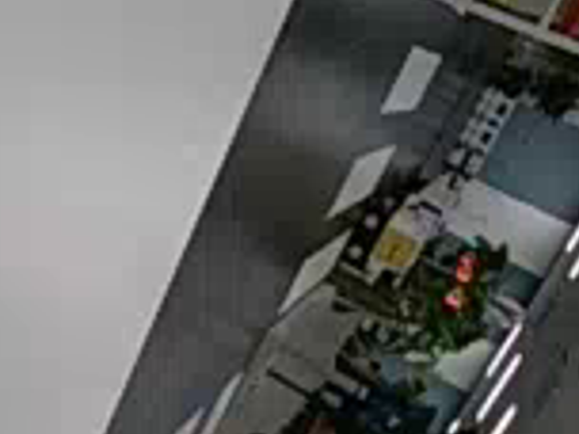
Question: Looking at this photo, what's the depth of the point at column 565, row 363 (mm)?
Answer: 8613 millimetres

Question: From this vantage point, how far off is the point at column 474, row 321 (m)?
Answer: 8.998 metres

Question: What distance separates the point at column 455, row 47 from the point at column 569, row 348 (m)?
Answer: 3.259 metres

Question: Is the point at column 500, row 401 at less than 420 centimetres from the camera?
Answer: No

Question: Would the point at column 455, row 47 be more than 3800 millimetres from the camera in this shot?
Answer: Yes

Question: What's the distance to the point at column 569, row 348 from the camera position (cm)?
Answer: 881.8 centimetres

